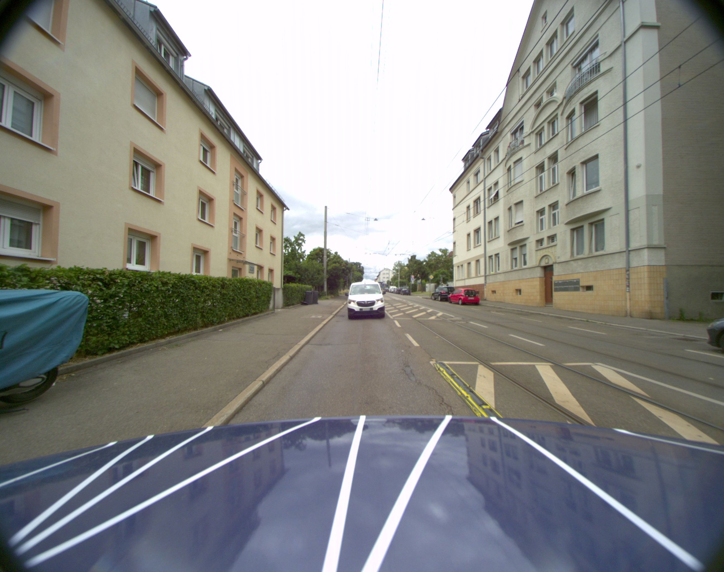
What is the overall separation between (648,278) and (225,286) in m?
16.8

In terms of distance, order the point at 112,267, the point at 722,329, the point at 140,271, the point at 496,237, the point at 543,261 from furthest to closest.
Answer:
the point at 496,237, the point at 543,261, the point at 140,271, the point at 112,267, the point at 722,329

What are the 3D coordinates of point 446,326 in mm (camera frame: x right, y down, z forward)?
(3202, 1440, 9768)

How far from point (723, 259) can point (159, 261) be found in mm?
22630

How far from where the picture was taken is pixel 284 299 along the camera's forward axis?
1598 centimetres

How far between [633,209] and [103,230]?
19941 millimetres

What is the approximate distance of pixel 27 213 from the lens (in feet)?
18.8

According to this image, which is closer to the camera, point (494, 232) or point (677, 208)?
point (677, 208)

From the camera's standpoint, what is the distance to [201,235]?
11444 mm

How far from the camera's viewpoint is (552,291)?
16627 millimetres

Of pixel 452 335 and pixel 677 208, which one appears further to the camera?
pixel 677 208

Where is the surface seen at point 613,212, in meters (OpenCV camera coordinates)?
(12.03, -3.64, 12.21)

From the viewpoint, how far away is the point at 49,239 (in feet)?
19.5

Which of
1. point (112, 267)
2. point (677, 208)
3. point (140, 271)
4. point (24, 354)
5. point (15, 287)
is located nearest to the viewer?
point (24, 354)

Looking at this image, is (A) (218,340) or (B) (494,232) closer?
(A) (218,340)

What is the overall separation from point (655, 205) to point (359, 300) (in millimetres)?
13255

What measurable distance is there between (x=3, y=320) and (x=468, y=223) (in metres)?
32.2

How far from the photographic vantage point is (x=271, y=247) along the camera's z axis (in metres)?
20.1

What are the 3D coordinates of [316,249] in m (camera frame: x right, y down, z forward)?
(-5.56, -4.61, 29.98)

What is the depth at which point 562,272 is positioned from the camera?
50.4 feet

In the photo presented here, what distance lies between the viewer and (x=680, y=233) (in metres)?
10.8

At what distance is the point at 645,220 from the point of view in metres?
10.9

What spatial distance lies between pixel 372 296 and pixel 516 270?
14.0m
